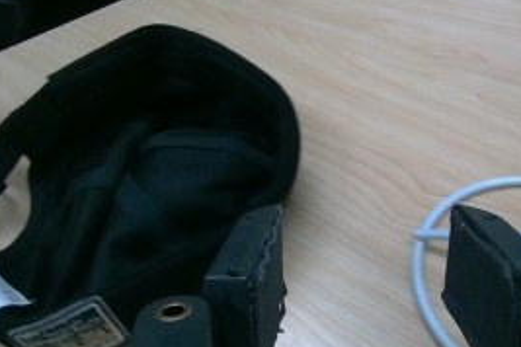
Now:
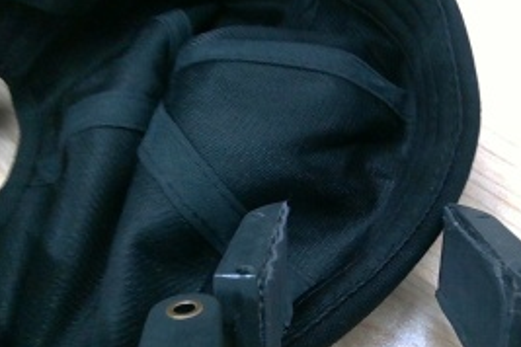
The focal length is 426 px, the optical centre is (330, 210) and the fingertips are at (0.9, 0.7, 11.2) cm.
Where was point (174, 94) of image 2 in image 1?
[137, 166]
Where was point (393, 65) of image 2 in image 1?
[270, 149]
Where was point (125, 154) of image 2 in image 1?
[104, 203]
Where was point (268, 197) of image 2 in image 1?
[190, 220]
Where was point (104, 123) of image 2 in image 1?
[94, 186]
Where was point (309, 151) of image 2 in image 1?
[214, 193]
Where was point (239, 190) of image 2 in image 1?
[173, 216]
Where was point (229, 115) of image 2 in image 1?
[168, 176]
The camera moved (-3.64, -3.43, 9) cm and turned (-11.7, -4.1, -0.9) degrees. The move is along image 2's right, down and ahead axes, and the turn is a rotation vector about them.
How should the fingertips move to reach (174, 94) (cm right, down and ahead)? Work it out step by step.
Match in image 1: (137, 166)
Lens distortion: small
Corrected for the turn = (137, 166) rotated by (11.7, 4.1, 0.9) degrees = (167, 75)
Disparity in y = 75 - 94 = -19 px
Pixels from centre = 75 - 210 = -135 px
Depth = (focal length * move down - pixels from centre * move ahead) / disparity = (426 * (-3.43) - (-135) * 9) / (-19) = (-1461.18 - (-1215)) / (-19) = -246.18 / (-19) = 13.0 cm
Right of the camera = (x - centre x) * depth / focal length = (174 - 330) * 13.0 / 426 = -4.8 cm
Down from the camera = (y - centre y) * depth / focal length = (94 - 210) * 13.0 / 426 = -3.5 cm
From the fingertips = (right, down, depth) - fingertips = (-4.8, -3.5, 13.0) - (0.9, 0.7, 11.2) = (-5.7, -4.2, 1.8) cm
Would closing now pinch that exact spot? no
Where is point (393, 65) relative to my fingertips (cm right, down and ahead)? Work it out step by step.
Match in image 1: (270, 149)
Lens distortion: small
Corrected for the turn = (270, 149) rotated by (11.7, 4.1, 0.9) degrees = (300, 56)
Disparity in x = 300 - 393 = -93 px
Pixels from centre = 300 - 330 = -30 px
Depth = (focal length * move right - pixels from centre * move ahead) / disparity = (426 * (-3.64) - (-30) * 9) / (-93) = (-1550.64 - (-270)) / (-93) = -1280.64 / (-93) = 13.8 cm
Right of the camera = (x - centre x) * depth / focal length = (393 - 330) * 13.8 / 426 = 2.0 cm
Down from the camera = (y - centre y) * depth / focal length = (65 - 210) * 13.8 / 426 = -4.7 cm
From the fingertips = (right, down, depth) - fingertips = (2.0, -4.7, 13.8) - (0.9, 0.7, 11.2) = (1.1, -5.4, 2.6) cm
Would closing now pinch that exact spot? no
